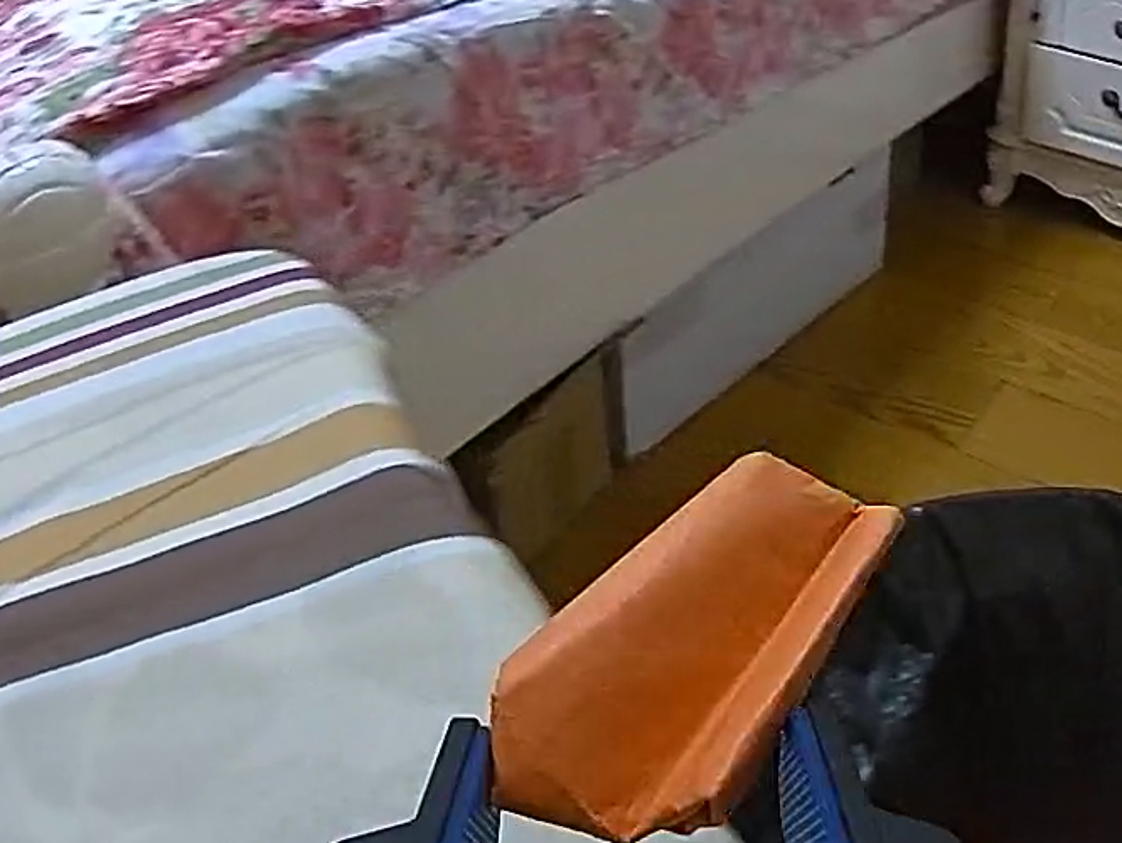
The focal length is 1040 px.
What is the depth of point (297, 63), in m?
0.651
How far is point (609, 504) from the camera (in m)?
1.212
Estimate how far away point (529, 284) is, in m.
0.915
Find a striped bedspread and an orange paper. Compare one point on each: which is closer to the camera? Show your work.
Striped bedspread: at (169, 579), depth ≈ 23.3 cm
Orange paper: at (637, 715), depth ≈ 11.9 cm
Depths: 11.9 < 23.3
Answer: orange paper
